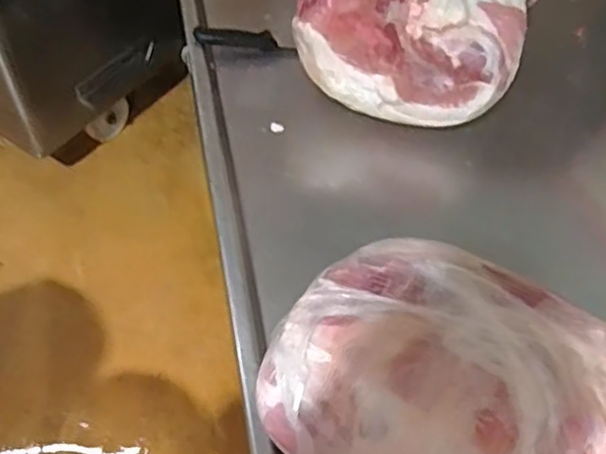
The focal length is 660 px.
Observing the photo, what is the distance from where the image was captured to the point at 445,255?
69.2cm

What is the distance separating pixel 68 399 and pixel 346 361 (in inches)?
45.74

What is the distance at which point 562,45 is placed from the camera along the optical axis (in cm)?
123.1

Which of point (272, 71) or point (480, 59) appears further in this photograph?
point (272, 71)

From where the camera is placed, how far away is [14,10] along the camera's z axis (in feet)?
5.16

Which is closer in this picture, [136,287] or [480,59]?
[480,59]

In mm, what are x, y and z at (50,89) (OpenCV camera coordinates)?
(-660, -353, 1763)

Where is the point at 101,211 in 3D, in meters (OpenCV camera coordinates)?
(-0.598, -0.041, 1.956)

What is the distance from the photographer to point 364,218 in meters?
1.02

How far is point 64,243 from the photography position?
1917 millimetres

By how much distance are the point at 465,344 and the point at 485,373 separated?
0.109 feet

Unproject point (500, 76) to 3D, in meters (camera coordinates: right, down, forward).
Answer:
(0.271, -0.202, 0.960)

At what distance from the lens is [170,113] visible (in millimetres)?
2063

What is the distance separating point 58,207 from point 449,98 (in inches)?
51.86

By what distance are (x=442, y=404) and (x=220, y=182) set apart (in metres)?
0.48

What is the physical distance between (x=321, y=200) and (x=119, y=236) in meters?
1.14

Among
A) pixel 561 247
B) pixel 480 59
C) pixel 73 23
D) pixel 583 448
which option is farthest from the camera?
pixel 73 23

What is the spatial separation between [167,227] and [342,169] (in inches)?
42.10

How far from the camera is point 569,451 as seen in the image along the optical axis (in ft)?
1.85

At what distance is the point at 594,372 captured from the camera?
61.3cm

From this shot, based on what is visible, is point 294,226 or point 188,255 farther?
point 188,255

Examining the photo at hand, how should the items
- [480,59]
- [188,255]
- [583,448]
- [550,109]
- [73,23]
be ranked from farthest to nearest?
1. [188,255]
2. [73,23]
3. [550,109]
4. [480,59]
5. [583,448]

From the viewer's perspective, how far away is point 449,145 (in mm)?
1119
